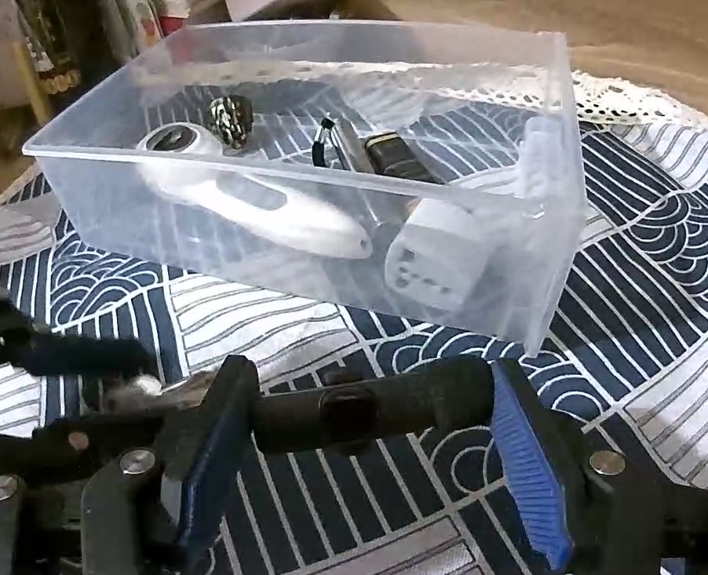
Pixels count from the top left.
(1) depth from camera for pixel x=575, y=399
I need it in cm.
Solution: 16.9cm
(2) How far does pixel x=220, y=164 lie from the point of view of this shot, in cm?
Solution: 16.4cm
(3) Give me the range from the camera to pixel x=664, y=216. I need it in cm.
Solution: 22.6cm
(4) how far between pixel x=542, y=274 and pixel x=664, y=216
I need it in cm.
Solution: 13.4cm
(5) Which is closer to where the photo was taken from, pixel x=301, y=151 or pixel x=656, y=394?
Solution: pixel x=656, y=394
(6) Camera-to-pixel x=319, y=191 range, in cm?
Solution: 15.9cm
